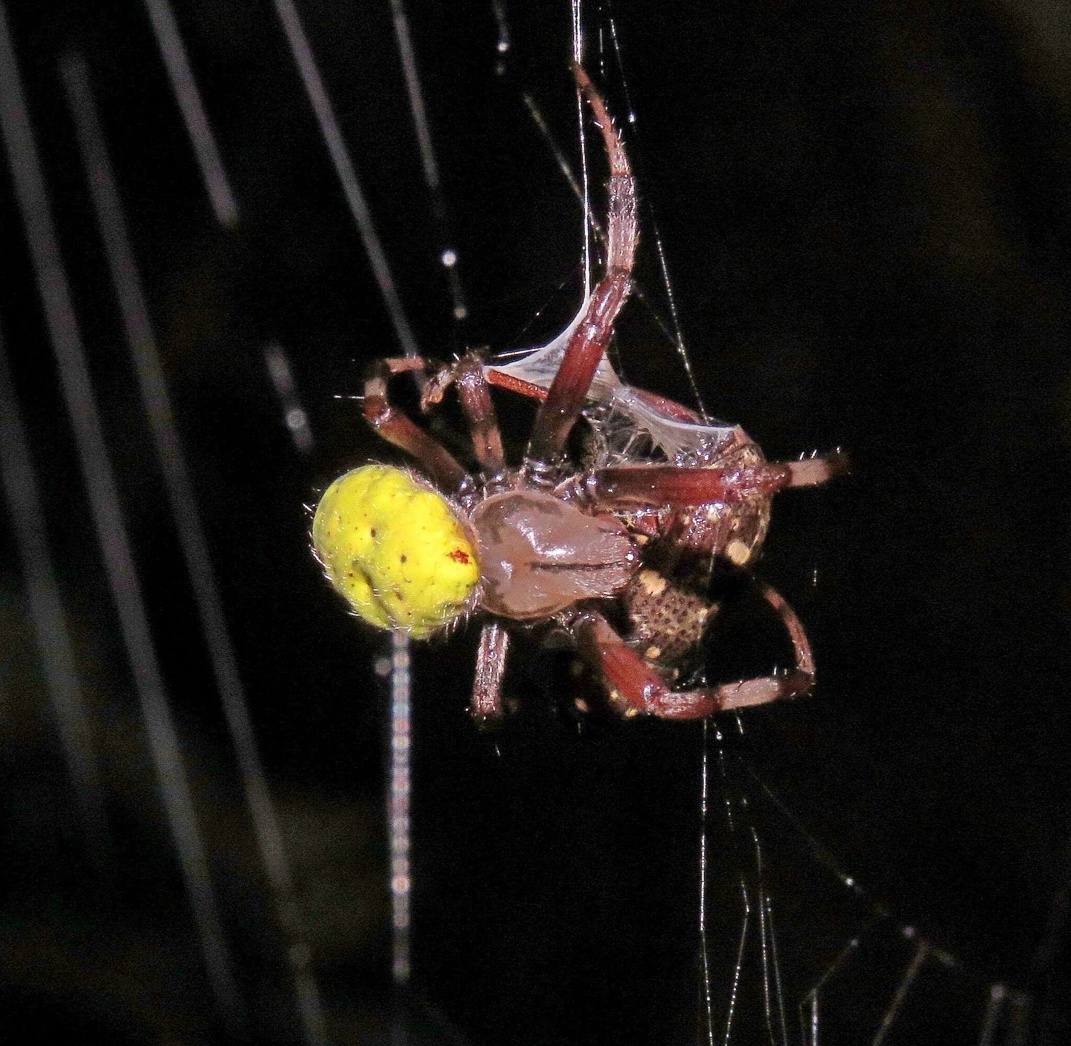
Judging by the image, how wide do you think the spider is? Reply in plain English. Something like 1.9 cm.
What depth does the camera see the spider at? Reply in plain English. 5.0 cm.
